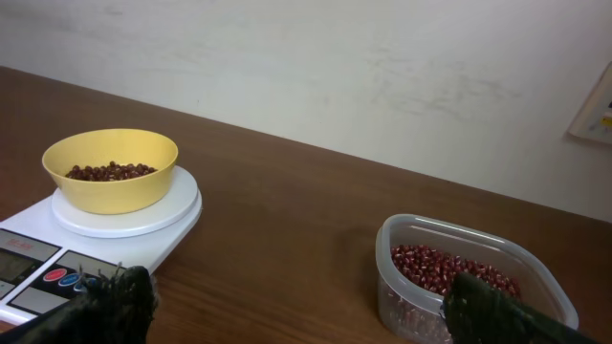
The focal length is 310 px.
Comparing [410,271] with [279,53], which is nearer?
[410,271]

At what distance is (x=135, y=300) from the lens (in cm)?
8.6

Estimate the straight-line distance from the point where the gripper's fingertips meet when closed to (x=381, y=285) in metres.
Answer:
0.209

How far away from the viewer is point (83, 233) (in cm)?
28.7

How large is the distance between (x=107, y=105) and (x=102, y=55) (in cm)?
11.7

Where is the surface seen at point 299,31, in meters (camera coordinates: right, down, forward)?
(-0.006, -0.251, 0.553)

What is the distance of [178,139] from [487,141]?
56.1cm

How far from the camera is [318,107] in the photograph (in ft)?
1.981

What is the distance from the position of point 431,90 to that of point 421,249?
33.4 cm

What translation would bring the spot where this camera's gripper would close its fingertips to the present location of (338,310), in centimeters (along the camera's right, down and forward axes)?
(3.4, 9.9, 20.4)

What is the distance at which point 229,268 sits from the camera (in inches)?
12.65

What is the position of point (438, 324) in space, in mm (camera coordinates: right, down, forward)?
(110, 124, 250)

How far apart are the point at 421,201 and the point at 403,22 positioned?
0.299 meters

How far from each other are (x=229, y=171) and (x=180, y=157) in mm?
88

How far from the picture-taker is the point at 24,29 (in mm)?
670

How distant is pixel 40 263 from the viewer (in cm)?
26.3

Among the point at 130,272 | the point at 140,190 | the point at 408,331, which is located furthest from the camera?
the point at 140,190

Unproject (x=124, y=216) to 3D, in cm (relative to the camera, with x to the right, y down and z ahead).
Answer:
(-17.5, 4.4, 30.3)

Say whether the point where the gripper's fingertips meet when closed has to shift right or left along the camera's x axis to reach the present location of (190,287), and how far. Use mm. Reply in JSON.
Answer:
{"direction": "left", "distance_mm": 107}

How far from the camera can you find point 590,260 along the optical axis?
0.456 m

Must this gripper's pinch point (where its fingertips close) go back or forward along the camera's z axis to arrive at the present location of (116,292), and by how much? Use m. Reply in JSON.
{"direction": "back", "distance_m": 0.017}

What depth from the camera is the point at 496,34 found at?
1.612 feet

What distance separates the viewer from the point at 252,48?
22.95 inches

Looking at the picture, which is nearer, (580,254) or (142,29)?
(580,254)

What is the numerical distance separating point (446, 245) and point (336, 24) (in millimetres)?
403

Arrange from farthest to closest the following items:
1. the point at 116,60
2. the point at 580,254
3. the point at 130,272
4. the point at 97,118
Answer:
the point at 116,60, the point at 97,118, the point at 580,254, the point at 130,272

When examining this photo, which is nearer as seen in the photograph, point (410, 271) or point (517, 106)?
point (410, 271)
